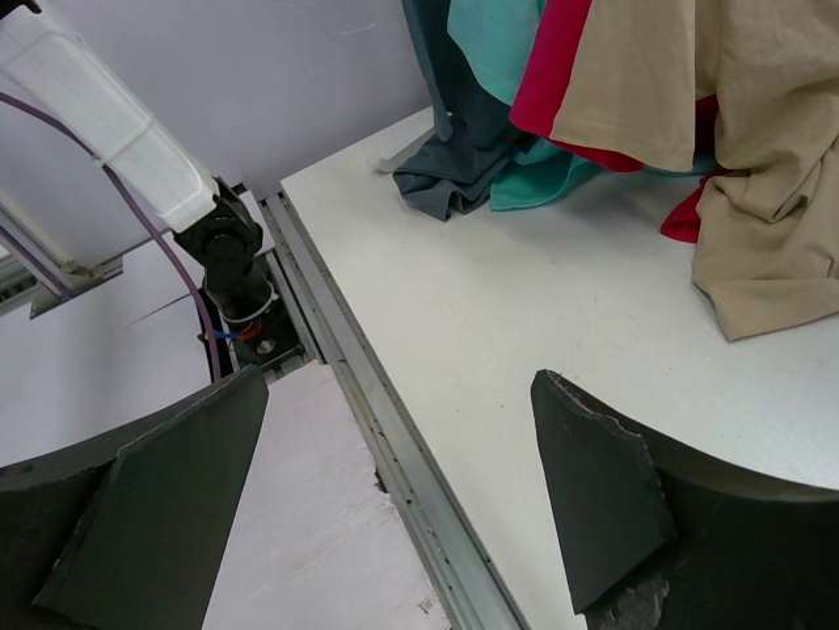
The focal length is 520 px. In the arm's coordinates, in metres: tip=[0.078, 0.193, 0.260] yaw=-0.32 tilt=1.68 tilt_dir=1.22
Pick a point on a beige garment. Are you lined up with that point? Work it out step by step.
Beige garment: pixel (764, 53)
Going straight down, the gripper lands at: (520, 624)
Gap right in the picture ~ 0.254 m
Gap up in the picture ~ 0.327 m
Picture right, in the arm's axes = (cos(yaw), sin(yaw)) = (cos(-0.32), sin(-0.32)) = (0.949, -0.315)
Picture up, in the arm's axes = (-sin(yaw), cos(yaw)) = (0.315, 0.949)
Move = gap right * picture right + gap up * picture up = 0.254 * (0.949, -0.315) + 0.327 * (0.315, 0.949) = (0.344, 0.230) m
New position = tip + move = (0.078, 0.193) + (0.344, 0.230) = (0.422, 0.423) m
Distance to move = sqrt(0.344**2 + 0.230**2) = 0.414 m
Lined up (within 0.02 m)? 0.414 >= 0.02, so no
